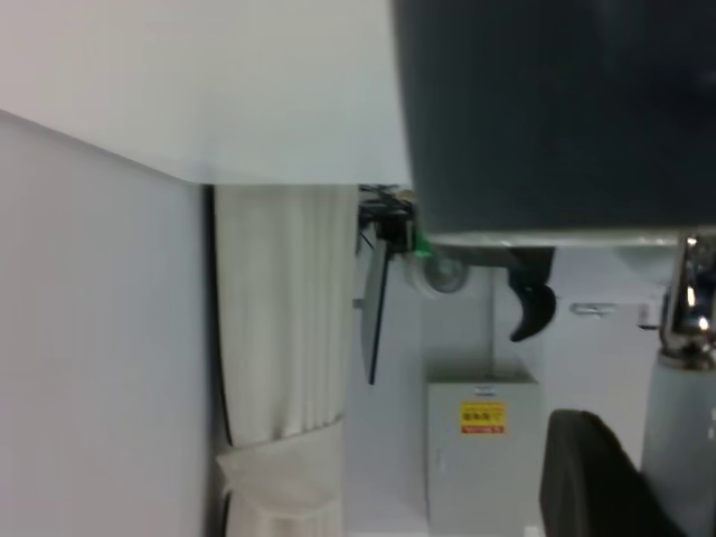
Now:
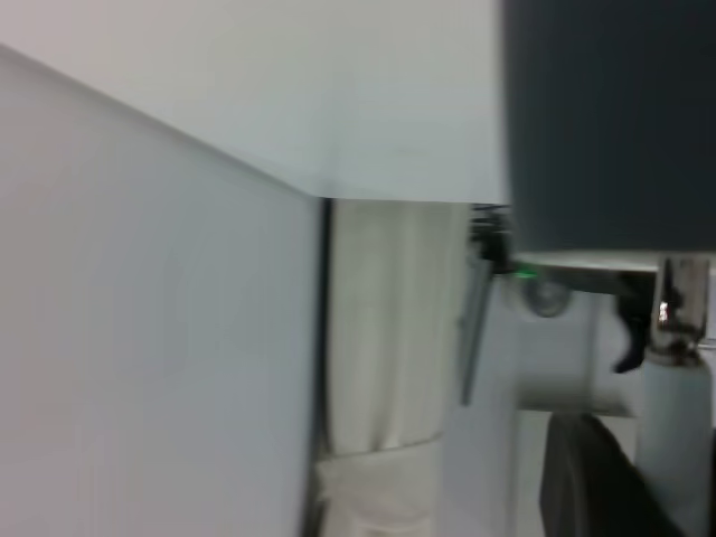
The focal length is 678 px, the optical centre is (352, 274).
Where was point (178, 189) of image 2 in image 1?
[29, 182]
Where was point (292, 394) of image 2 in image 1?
[186, 390]
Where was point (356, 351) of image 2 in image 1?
[251, 341]
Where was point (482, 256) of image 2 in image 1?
[378, 236]
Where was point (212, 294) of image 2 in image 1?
[80, 293]
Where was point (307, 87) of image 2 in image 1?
[149, 66]
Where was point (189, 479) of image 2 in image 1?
[70, 489]
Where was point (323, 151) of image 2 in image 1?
[188, 135]
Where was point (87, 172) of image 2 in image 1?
out of view
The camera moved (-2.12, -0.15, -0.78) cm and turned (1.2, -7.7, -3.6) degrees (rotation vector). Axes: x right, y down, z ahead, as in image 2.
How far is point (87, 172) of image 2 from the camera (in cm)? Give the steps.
Match in image 1: out of view, so can't triangulate
Estimated depth ≈ 36.7 cm
